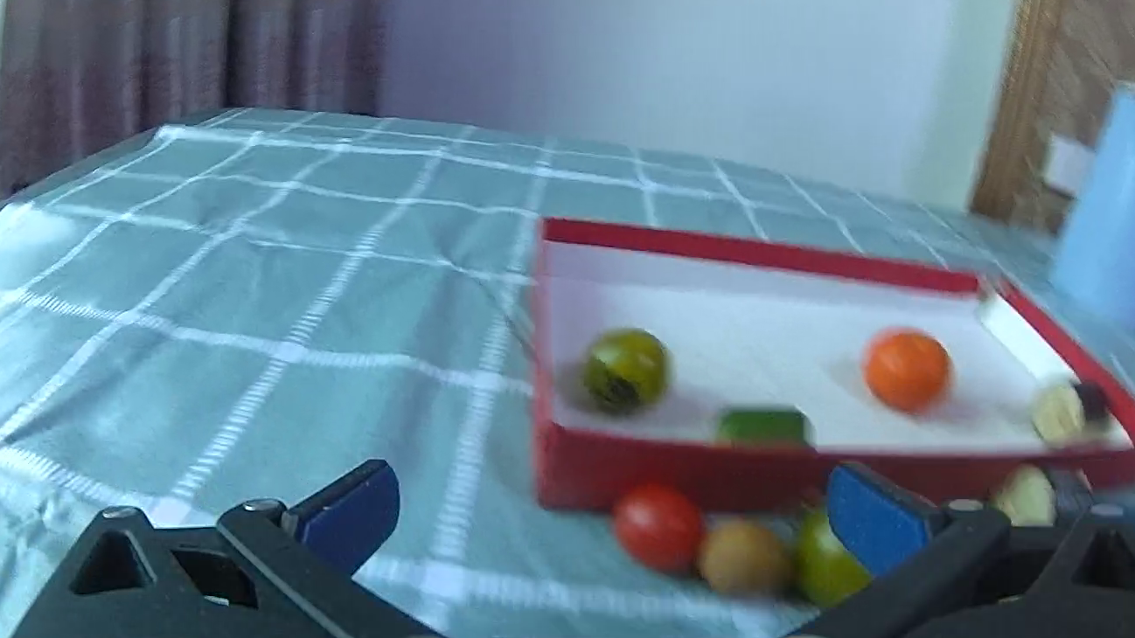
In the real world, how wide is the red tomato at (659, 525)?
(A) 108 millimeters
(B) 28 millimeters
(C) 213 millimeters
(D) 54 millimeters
B
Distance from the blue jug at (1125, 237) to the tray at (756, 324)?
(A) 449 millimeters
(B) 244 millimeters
A
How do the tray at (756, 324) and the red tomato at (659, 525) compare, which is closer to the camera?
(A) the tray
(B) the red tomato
B
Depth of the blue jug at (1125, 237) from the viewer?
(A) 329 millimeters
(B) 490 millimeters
B
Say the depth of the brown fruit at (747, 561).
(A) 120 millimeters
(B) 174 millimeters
B
